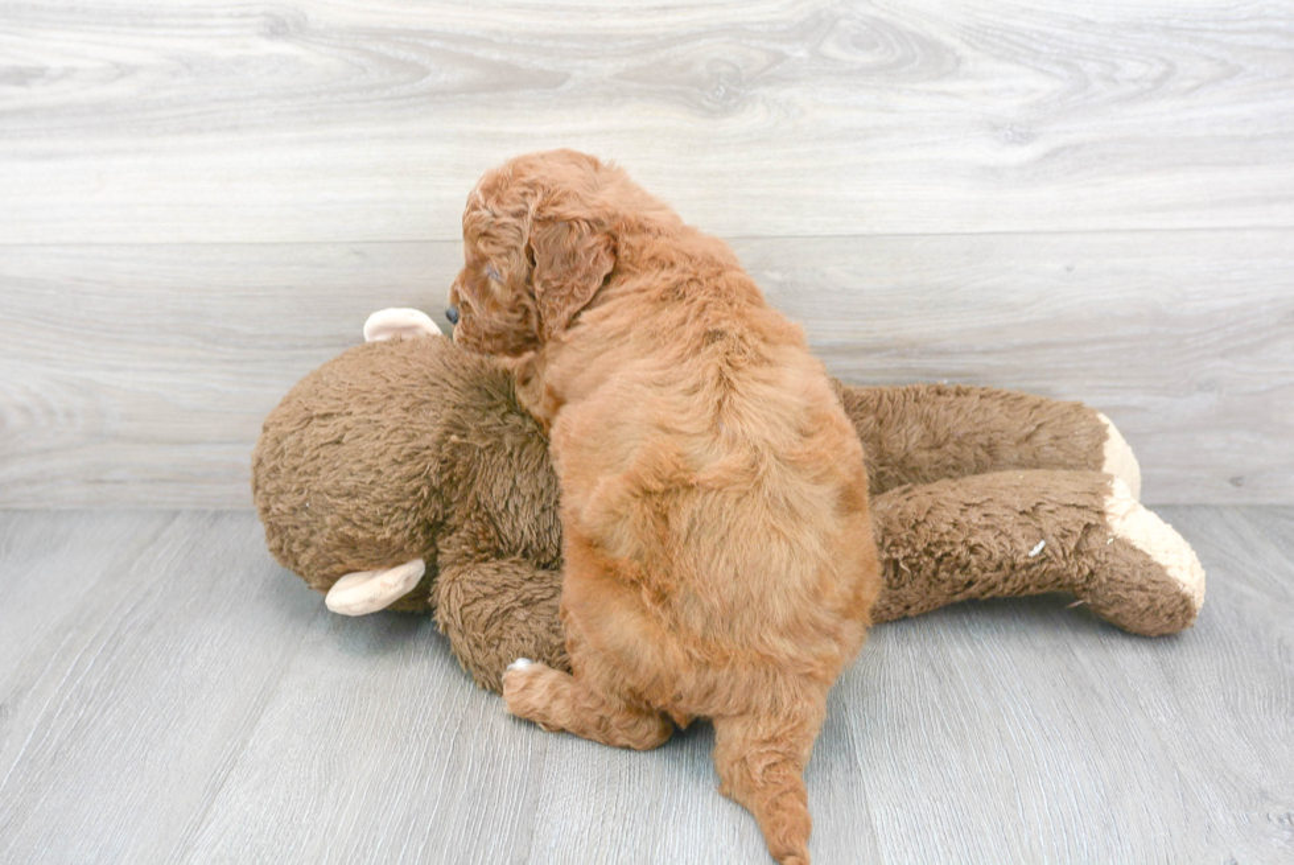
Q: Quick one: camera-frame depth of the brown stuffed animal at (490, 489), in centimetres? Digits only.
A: 68
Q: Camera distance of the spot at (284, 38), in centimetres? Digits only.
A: 72
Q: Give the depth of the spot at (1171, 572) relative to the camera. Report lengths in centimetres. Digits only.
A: 67
